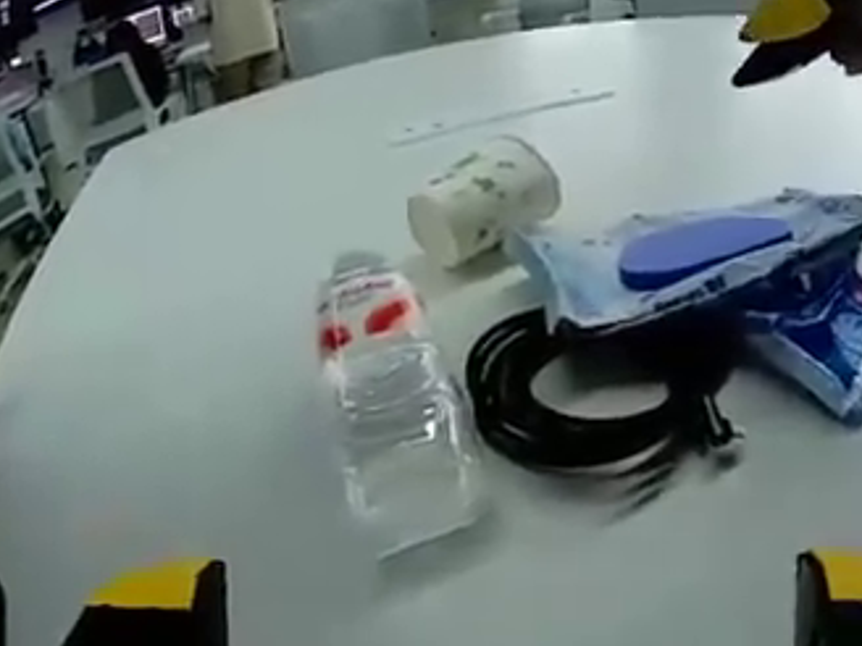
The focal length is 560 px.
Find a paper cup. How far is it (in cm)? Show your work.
Pixel: (498, 193)
Endpoints: (414, 235), (548, 164)
Size in the image = sqrt((548 - 414)**2 + (235 - 164)**2) = 152 px
Actual size ~ 9.8 cm
Distance from the camera = focal length * actual size / size in the image = 560 * 9.8 / 152 = 36.1 cm
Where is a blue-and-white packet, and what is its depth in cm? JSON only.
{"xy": [574, 271], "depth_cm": 29.5}
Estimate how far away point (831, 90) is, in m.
0.687
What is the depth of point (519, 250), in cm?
31.5
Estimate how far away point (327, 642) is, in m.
0.170
